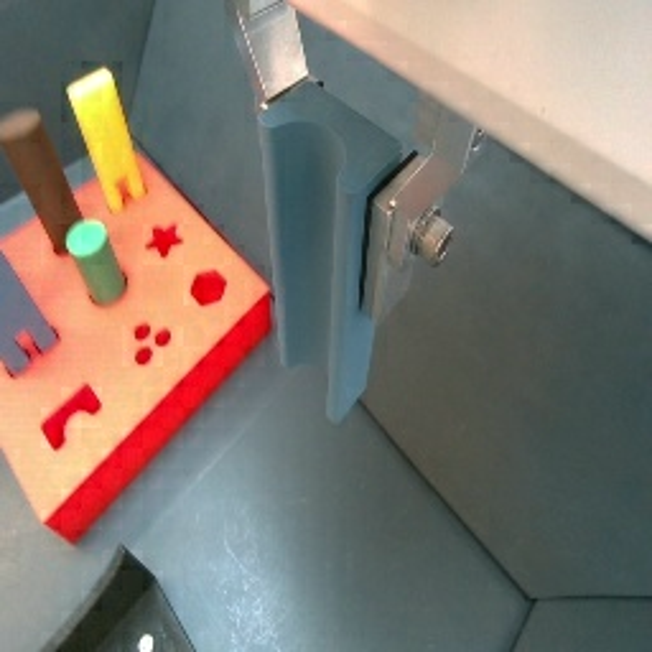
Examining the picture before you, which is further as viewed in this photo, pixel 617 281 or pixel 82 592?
pixel 82 592

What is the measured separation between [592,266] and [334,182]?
0.250 metres

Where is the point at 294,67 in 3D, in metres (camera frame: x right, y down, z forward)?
(-0.008, -0.062, 0.127)

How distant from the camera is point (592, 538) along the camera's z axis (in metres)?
0.289

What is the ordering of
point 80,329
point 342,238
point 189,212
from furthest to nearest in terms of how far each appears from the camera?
point 189,212
point 80,329
point 342,238

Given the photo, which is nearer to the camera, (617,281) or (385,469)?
(617,281)

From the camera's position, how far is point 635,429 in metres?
0.274

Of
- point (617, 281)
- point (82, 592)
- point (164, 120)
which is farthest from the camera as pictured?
point (164, 120)

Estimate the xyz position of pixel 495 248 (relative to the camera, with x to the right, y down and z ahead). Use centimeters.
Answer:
(14.2, -4.7, 31.8)

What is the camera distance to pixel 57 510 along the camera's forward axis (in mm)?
289

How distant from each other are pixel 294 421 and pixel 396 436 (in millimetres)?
96

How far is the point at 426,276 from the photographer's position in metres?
0.348

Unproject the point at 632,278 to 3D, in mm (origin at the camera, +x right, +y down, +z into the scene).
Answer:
(218, -25, 273)

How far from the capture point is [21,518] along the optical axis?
0.330 metres

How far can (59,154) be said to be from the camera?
514 mm

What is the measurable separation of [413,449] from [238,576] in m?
0.170

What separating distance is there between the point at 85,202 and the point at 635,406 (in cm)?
51.9

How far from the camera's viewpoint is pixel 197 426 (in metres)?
0.373

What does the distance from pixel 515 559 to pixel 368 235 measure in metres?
0.293

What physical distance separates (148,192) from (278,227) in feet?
1.176

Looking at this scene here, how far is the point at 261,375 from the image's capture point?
1.313ft

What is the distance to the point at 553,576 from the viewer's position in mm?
303

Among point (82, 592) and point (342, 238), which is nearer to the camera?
point (342, 238)
